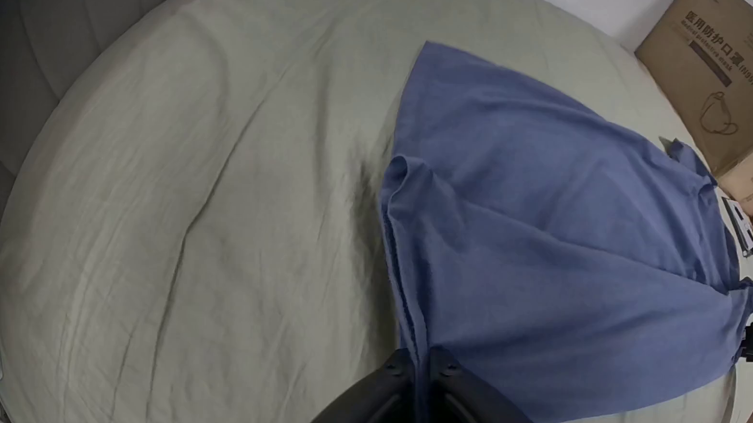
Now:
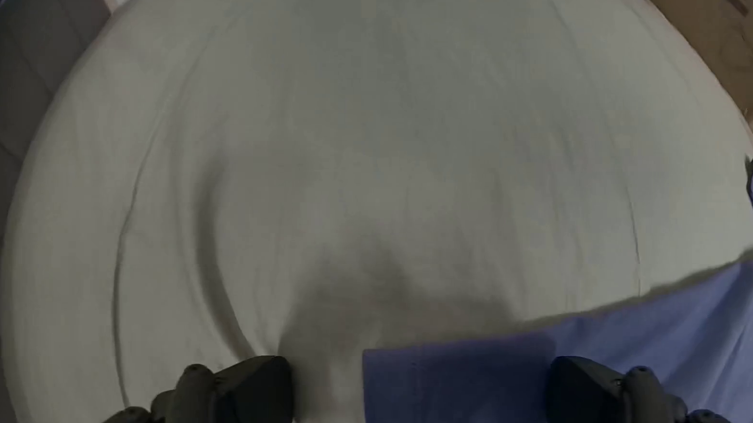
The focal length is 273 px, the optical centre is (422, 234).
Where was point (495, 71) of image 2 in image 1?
[488, 82]
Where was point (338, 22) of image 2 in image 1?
[416, 42]
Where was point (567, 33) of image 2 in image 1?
[540, 75]
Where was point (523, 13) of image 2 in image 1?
[516, 60]
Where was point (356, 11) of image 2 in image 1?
[426, 39]
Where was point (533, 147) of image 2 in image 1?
[497, 113]
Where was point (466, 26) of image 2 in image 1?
[480, 60]
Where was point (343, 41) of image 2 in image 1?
[418, 51]
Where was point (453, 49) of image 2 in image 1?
[470, 69]
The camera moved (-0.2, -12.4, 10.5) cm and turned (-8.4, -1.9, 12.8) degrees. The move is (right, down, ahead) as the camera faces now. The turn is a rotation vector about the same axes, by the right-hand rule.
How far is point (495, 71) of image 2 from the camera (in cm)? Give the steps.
In image 1: (488, 82)
Lens distortion: too large to triangulate
Depth by eye ~ 12.4 cm
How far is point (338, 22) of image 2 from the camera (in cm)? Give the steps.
In image 1: (416, 42)
Lens distortion: too large to triangulate
Depth by eye ~ 12.5 cm
